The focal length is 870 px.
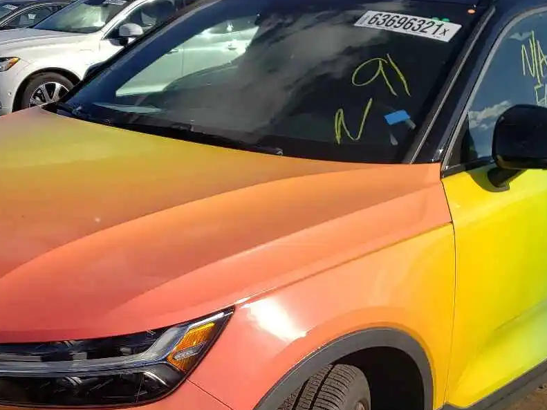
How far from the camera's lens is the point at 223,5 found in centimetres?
374

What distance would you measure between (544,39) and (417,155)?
0.97m

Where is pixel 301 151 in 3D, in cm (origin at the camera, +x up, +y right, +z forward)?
(16, 8, 272)

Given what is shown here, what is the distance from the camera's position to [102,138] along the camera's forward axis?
2911 mm

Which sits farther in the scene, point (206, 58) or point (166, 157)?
point (206, 58)

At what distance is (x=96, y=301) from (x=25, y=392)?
0.79 feet

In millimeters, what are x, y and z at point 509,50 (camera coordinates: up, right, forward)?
(520, 793, 3052)

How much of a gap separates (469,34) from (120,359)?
68.5 inches

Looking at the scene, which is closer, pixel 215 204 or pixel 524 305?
pixel 215 204

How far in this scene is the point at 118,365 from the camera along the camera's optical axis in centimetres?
177

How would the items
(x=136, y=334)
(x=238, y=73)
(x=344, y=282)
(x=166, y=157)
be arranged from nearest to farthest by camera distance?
1. (x=136, y=334)
2. (x=344, y=282)
3. (x=166, y=157)
4. (x=238, y=73)

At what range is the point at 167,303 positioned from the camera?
183 cm

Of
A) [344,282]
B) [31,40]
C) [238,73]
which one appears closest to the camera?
[344,282]

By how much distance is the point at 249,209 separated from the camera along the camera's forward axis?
7.46 ft

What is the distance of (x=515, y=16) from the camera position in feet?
10.1

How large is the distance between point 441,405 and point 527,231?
654 mm

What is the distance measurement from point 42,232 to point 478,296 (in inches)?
51.8

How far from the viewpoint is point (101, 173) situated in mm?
2497

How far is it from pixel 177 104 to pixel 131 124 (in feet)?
0.65

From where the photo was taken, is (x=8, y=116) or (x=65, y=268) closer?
(x=65, y=268)

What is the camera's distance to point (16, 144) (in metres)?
2.86

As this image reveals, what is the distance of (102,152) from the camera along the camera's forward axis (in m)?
2.73

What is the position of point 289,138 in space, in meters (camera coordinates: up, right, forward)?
(0.21, 0.05, 2.80)
